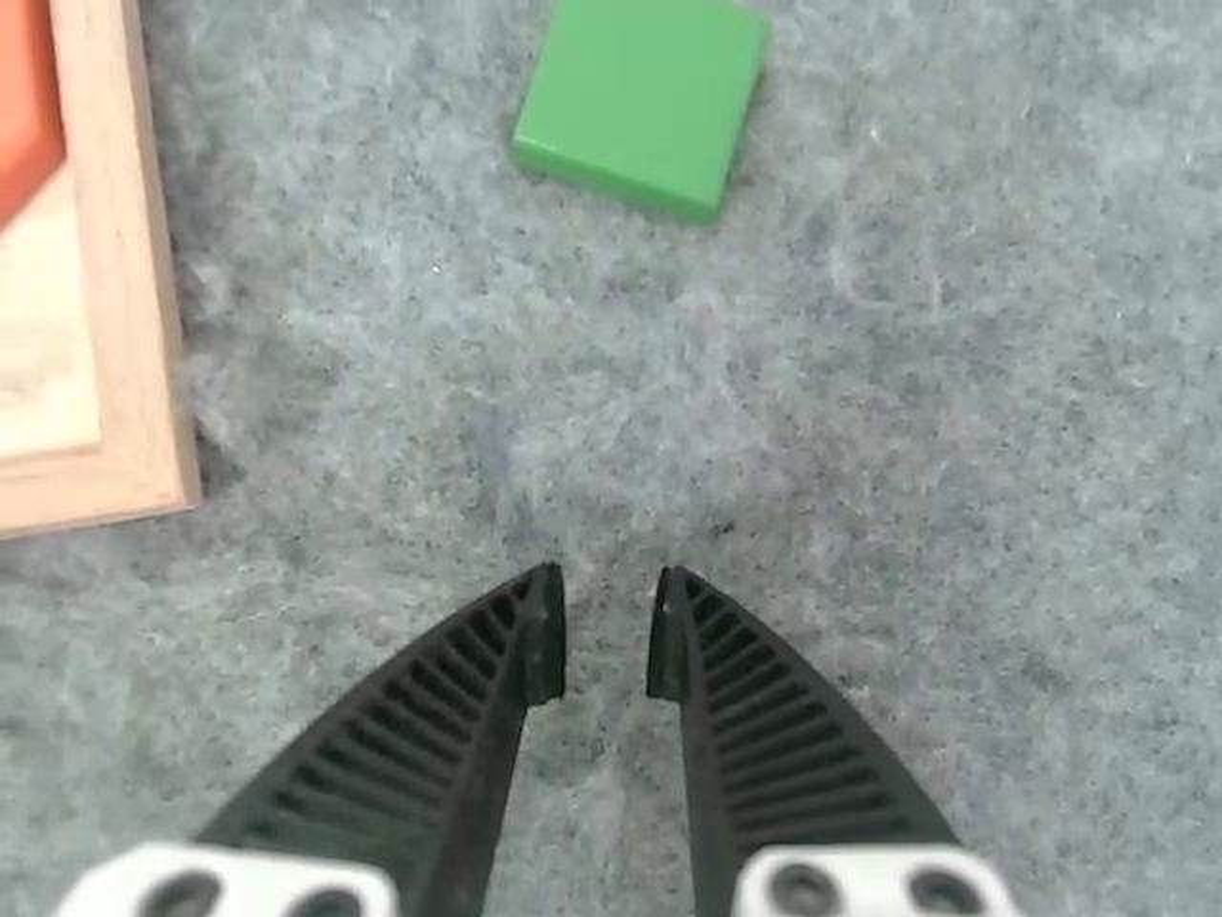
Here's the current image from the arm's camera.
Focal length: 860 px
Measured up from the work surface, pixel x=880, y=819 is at 0.061 metres.
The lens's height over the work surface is 0.146 metres.
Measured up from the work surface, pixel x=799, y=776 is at 0.055 metres.
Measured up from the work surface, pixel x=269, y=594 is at 0.000 metres.
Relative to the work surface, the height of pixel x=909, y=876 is 0.071 metres.
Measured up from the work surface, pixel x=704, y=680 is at 0.037 metres.
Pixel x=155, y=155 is 0.000 metres above the work surface.
